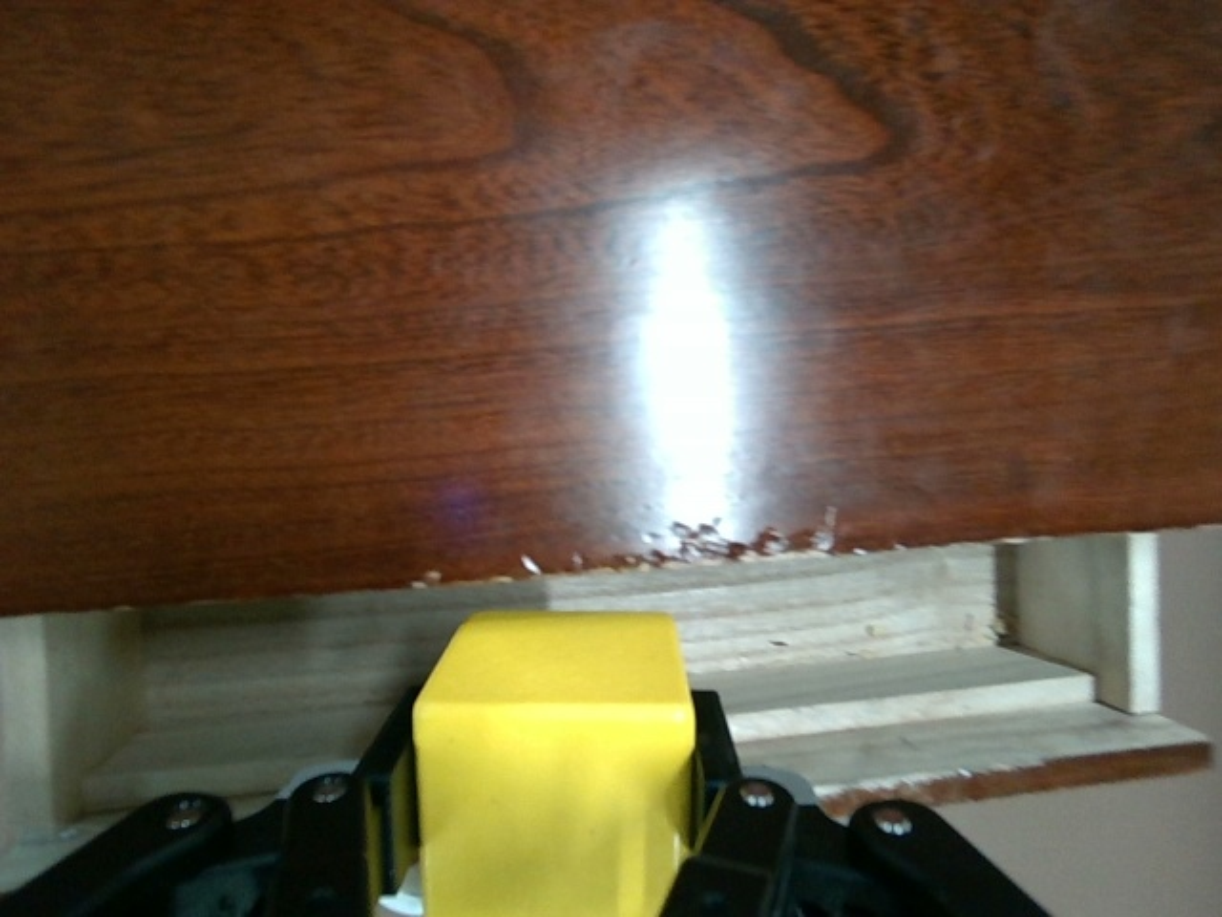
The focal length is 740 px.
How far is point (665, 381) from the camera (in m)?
0.17
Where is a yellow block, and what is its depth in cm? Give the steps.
Position in the image: (554, 715)
Endpoints: (419, 764), (690, 764)
Apparent size = 690 - 419 = 271 px
Real size ≈ 4.8 cm
Distance from the camera = focal length * real size / apparent size = 740 * 4.8 / 271 = 13.1 cm
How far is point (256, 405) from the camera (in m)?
0.15
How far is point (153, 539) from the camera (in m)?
0.15
